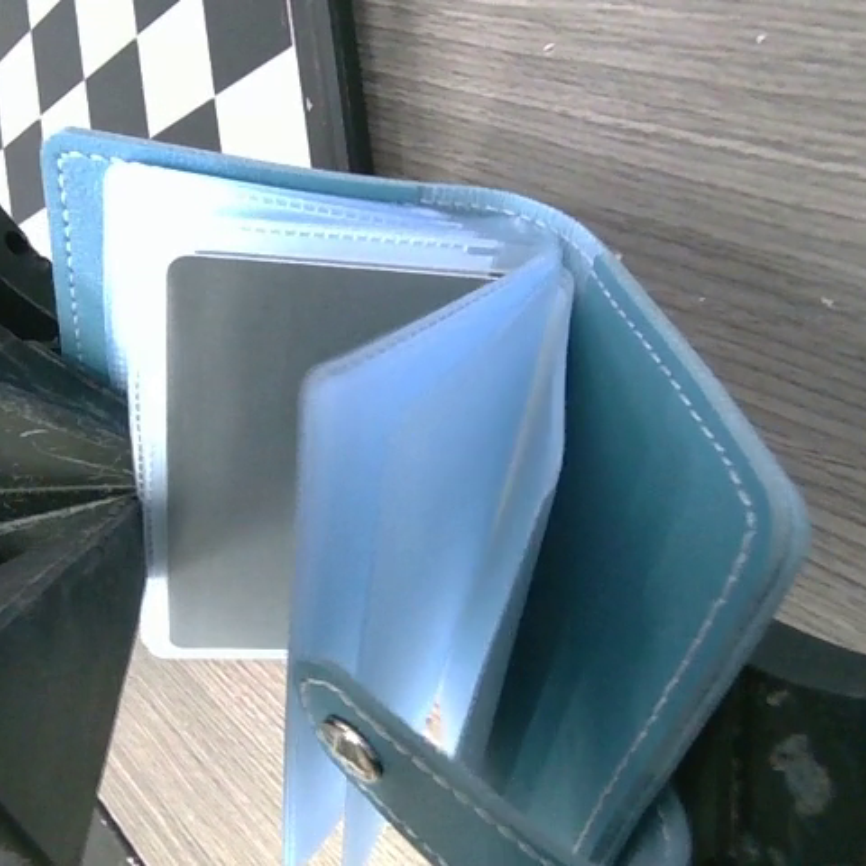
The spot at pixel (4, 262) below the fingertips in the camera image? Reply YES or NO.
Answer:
NO
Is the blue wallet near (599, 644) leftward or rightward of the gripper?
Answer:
right
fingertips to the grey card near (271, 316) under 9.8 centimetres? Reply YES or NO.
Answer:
YES
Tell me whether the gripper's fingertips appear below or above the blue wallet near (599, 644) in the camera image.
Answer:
above
